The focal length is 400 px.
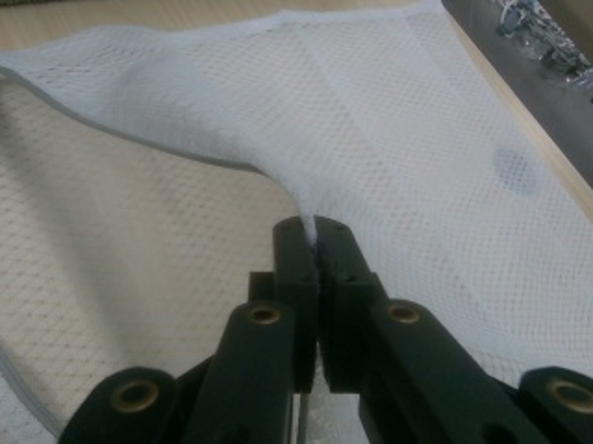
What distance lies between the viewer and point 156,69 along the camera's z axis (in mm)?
256

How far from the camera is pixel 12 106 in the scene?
0.697ft

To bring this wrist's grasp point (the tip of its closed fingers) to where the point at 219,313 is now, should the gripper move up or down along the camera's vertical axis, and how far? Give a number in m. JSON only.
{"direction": "down", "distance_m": 0.042}

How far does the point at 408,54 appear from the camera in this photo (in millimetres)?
368

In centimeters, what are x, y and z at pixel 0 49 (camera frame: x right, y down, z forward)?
(-17.7, -10.4, 22.8)

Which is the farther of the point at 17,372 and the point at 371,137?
the point at 371,137

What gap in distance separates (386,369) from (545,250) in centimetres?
32.1

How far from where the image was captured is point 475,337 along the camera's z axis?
0.270 meters

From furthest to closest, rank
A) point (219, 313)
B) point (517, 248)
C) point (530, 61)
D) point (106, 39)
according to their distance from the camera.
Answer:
point (530, 61)
point (517, 248)
point (106, 39)
point (219, 313)

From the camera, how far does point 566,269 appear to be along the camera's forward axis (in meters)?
0.328

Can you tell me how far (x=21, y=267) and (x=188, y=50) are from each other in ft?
0.591

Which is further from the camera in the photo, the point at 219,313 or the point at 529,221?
the point at 529,221

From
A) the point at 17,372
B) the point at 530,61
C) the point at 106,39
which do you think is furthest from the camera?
the point at 530,61

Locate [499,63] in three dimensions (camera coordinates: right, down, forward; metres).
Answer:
(0.914, -0.717, 1.874)

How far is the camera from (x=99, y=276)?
196mm

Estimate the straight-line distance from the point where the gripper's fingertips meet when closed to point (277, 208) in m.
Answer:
0.141

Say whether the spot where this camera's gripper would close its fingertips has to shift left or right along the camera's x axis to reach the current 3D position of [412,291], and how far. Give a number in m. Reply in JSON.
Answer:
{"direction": "right", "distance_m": 0.073}

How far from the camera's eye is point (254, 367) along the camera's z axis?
0.057m

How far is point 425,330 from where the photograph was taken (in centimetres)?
6.7

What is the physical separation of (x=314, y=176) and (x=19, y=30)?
0.679 ft

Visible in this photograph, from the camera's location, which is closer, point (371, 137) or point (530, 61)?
point (371, 137)

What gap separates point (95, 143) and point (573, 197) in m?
0.400

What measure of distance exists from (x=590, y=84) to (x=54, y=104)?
8.069 feet

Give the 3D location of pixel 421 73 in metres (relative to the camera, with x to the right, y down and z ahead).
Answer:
(0.110, -0.132, 0.364)

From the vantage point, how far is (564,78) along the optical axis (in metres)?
2.034

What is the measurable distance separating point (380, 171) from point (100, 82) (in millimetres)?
196

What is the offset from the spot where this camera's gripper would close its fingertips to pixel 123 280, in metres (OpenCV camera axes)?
(-0.090, 0.023, 0.087)
